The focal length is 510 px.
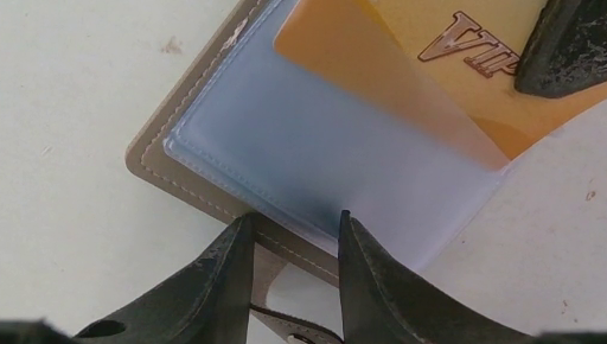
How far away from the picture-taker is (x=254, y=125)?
12.6 centimetres

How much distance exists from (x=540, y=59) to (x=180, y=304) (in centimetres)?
10.1

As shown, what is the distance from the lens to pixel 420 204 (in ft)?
0.509

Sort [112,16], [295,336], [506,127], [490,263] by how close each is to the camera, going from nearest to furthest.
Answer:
1. [112,16]
2. [506,127]
3. [295,336]
4. [490,263]

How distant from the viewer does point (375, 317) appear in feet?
0.261

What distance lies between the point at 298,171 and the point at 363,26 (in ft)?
0.136

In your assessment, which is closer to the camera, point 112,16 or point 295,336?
point 112,16

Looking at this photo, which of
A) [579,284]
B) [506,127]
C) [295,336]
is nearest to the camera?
[506,127]

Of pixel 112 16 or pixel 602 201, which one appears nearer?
pixel 112 16

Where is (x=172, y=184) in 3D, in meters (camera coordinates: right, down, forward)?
(-0.035, 0.003, 0.136)

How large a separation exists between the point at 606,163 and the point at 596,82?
75 mm

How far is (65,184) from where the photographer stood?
0.433 ft

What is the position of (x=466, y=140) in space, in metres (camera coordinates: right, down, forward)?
(0.046, -0.009, 0.145)

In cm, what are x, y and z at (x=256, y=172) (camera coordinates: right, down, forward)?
(-1.2, 0.0, 13.3)

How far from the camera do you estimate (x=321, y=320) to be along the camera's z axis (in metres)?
0.184

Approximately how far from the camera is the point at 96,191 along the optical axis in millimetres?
135

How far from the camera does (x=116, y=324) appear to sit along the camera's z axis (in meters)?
0.073

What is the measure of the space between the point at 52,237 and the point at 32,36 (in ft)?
0.180

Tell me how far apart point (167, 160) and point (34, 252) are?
0.046 meters

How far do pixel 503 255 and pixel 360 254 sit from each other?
0.111 metres

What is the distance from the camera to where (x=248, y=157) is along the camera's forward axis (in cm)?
13.0

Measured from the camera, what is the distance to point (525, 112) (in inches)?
5.51

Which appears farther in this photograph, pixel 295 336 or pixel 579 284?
pixel 579 284
